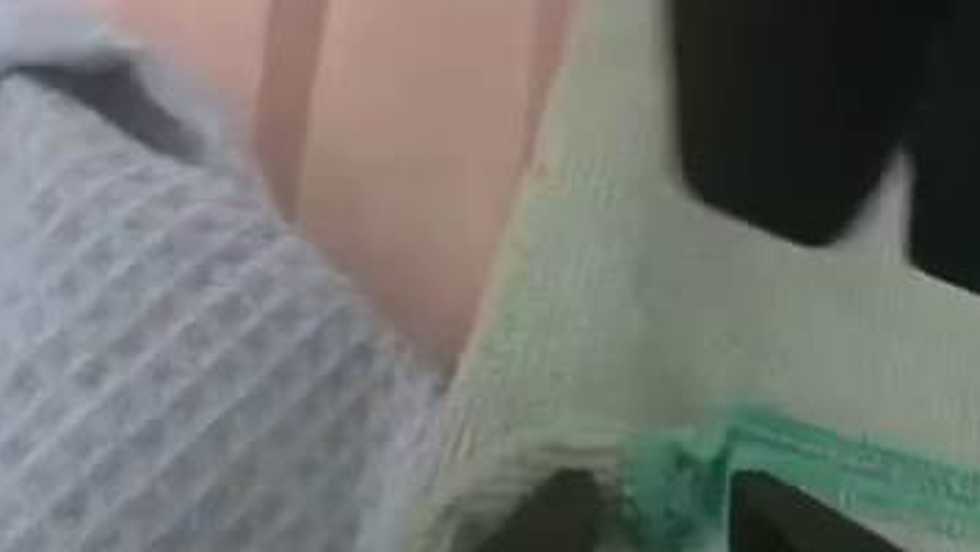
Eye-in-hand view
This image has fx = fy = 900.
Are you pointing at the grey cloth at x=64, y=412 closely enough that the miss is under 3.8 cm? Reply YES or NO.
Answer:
NO
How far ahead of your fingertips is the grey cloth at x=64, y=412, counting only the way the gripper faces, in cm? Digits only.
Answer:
2.9
